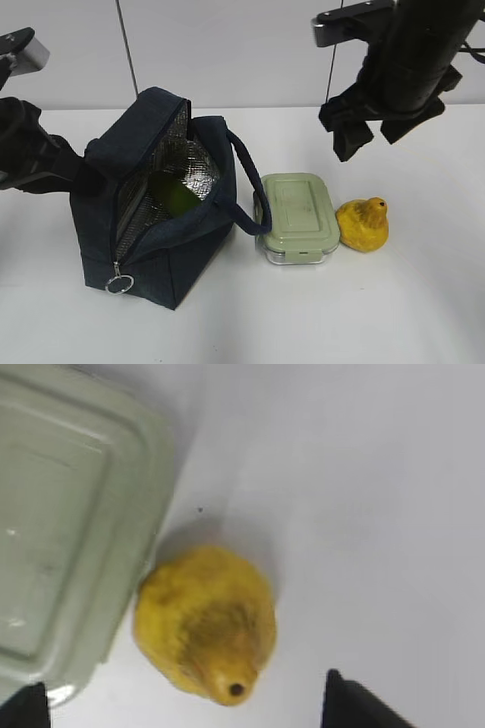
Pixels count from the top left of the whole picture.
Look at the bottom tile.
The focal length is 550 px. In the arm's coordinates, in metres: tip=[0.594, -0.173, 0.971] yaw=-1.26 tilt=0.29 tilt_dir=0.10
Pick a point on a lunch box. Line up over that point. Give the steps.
Lunch box: pixel (17, 523)
Going straight down, the gripper lands at: (165, 622)
Error right in the image ≈ -0.061 m
Error up in the image ≈ 0.044 m
Image right, in the arm's axes = (cos(yaw), sin(yaw)) = (cos(-1.26), sin(-1.26)) = (0.306, -0.952)
Image up, in the arm's axes = (-sin(yaw), cos(yaw)) = (0.952, 0.306)
Move = error right * image right + error up * image up = -0.061 * (0.306, -0.952) + 0.044 * (0.952, 0.306) = (0.023, 0.072) m
New position = tip + move = (0.594, -0.173) + (0.023, 0.072) = (0.617, -0.101) m
Length of the move = sqrt(0.023^2 + 0.072^2) = 0.076 m
Already lined up (within 0.02 m)? 0.076 >= 0.02, so no
